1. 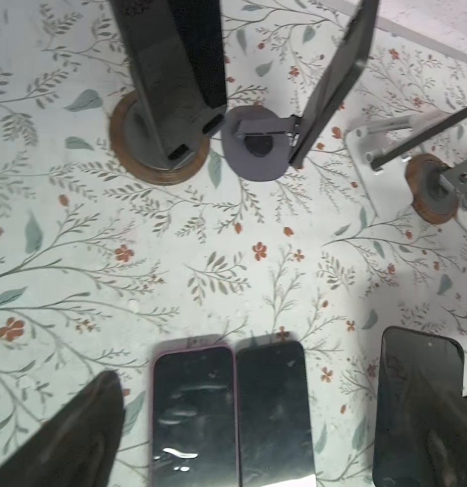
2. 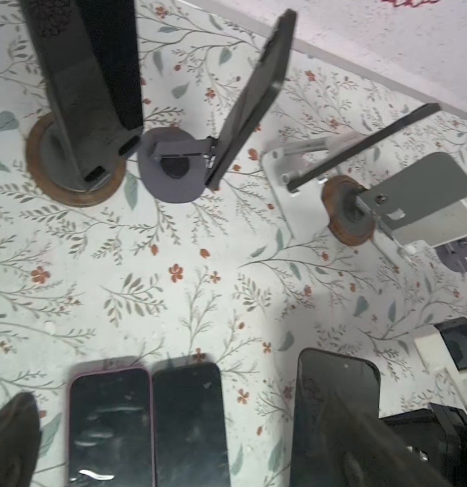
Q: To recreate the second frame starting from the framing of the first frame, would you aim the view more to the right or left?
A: right
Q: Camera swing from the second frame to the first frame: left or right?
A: left
